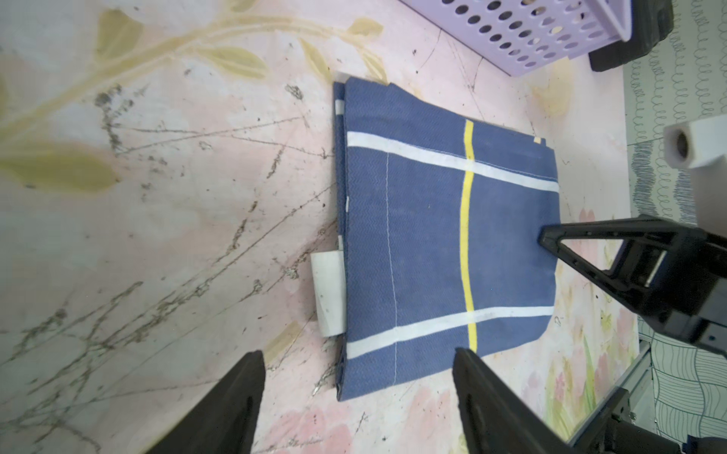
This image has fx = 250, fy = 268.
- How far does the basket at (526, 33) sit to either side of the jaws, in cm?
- The side-to-side move that centers the gripper on the basket at (526, 33) is 13.1 cm right.
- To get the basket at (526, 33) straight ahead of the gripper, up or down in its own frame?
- In the end effector's frame, pointing straight at the basket at (526, 33) requires the gripper to move up.
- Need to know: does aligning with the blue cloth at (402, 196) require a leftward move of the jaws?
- no
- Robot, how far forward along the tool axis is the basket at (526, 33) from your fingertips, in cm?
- Moving straight along its axis, the tool tip reaches the level of the basket at (526, 33) after 17.8 cm.
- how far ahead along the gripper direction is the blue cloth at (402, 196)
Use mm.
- The remaining forward travel before the fingers are even with the blue cloth at (402, 196) is 89 mm.
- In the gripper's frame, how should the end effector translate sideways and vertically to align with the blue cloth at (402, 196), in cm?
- The in-plane displacement from the gripper axis to the blue cloth at (402, 196) amounts to 2.7 cm right and 2.9 cm up.
